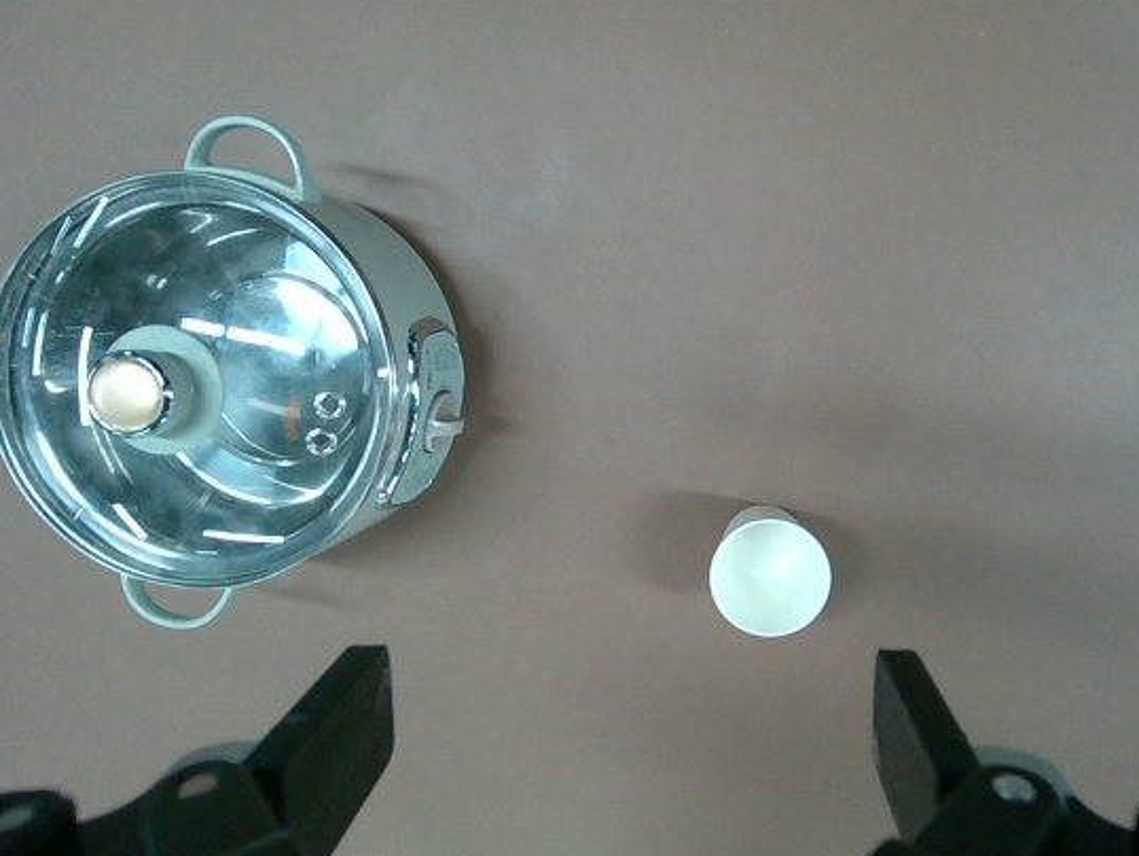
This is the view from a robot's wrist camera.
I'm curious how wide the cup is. About 7.7 cm.
